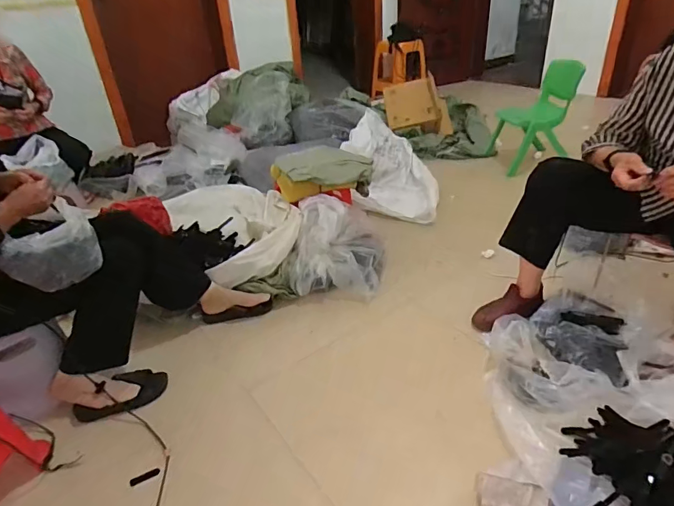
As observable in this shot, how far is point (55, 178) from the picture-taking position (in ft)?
6.678

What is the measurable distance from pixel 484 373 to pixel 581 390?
219mm

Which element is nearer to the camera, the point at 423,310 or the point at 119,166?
the point at 423,310

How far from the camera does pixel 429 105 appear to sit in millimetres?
2460

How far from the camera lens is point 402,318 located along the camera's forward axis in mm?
1341

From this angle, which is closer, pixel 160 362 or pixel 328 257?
pixel 160 362

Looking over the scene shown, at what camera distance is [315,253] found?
1447 millimetres

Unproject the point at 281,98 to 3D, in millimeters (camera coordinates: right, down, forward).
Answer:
(-314, -880, 2530)

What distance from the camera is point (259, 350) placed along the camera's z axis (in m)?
1.223

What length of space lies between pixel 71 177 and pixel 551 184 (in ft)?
6.991

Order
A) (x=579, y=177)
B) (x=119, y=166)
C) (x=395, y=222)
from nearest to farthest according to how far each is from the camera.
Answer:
(x=579, y=177) < (x=395, y=222) < (x=119, y=166)

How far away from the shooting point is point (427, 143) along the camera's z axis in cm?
239.3

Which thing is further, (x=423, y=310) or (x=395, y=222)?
(x=395, y=222)

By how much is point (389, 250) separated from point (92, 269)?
3.029ft

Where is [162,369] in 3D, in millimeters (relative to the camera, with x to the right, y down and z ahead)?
(-457, 305, 1160)

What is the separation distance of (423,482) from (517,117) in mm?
1823

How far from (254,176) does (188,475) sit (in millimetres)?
1598

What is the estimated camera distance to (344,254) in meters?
1.443

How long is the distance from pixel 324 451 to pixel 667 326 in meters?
0.863

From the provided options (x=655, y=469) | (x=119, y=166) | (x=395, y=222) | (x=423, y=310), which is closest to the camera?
(x=655, y=469)

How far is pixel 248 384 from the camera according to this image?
113.7cm

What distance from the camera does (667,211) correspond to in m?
1.077

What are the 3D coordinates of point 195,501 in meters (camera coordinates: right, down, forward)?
(-0.285, 0.500, 0.892)
